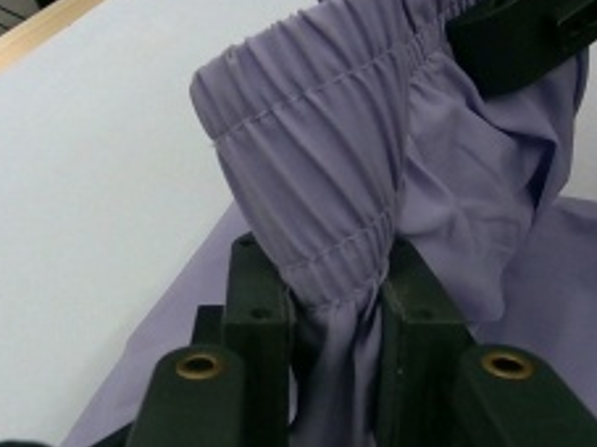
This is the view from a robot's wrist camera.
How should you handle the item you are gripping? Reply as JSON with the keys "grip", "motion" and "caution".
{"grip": "firm but gentle pinch on the gathered part", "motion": "lift and move slowly", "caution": "avoid snagging or overstretching the material"}
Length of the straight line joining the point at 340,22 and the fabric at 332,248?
approx 1.3 inches
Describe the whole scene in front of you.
A dark gripper with brass-colored round fittings is pinching a gathered piece of purple cloth. More of the cloth spreads out over a pale, flat surface, and another dark gripper-like part touches it at the upper right. A strip of light wood-colored edging shows in the top left corner.
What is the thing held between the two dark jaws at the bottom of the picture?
It is a piece of purple fabric with a gathered, elasticated-looking band.
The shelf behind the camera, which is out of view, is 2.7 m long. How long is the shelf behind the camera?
2.7 m long.
